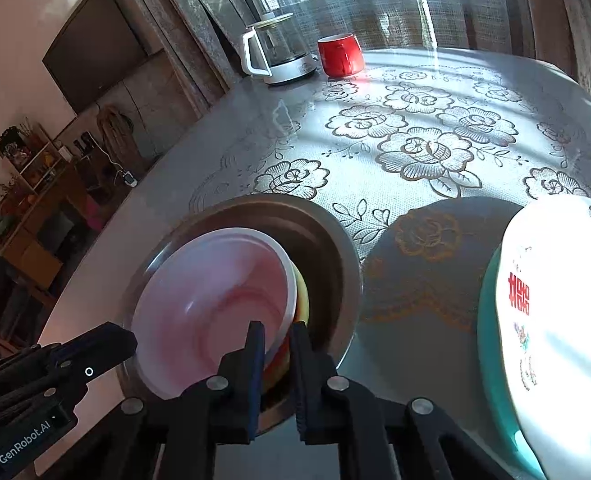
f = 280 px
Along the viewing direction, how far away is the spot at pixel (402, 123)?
32.2 centimeters
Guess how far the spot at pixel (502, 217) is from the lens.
18.9 centimeters
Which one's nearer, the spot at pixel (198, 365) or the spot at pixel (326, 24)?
The spot at pixel (198, 365)
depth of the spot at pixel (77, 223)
220.5 centimeters
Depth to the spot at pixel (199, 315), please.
18.0 centimeters
